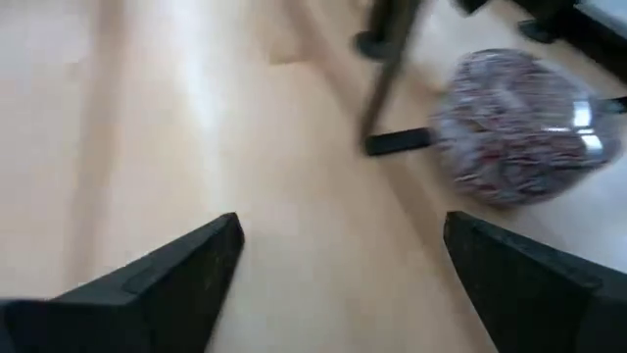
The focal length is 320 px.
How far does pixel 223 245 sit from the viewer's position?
95 millimetres

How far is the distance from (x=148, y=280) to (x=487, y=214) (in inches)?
4.87

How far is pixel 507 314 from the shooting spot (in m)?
0.076

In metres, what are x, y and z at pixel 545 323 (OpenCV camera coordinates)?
(0.049, 0.031, 0.065)

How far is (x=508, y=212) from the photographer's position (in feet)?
0.426

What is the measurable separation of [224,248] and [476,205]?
0.333 ft

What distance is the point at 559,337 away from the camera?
0.062m

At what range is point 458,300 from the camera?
4.34 inches

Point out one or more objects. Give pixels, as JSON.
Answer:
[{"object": "small glittery jar", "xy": [524, 124]}]

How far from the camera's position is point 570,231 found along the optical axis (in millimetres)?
128

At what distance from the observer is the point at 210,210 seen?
0.384 feet

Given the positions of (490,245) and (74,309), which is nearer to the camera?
(74,309)

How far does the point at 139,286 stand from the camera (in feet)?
0.197

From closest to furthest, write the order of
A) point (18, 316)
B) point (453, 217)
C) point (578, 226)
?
point (18, 316) < point (453, 217) < point (578, 226)

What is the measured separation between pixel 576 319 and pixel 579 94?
0.303 ft

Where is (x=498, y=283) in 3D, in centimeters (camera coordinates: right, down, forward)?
(4.7, 2.7, 7.9)

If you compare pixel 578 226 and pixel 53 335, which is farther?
pixel 578 226
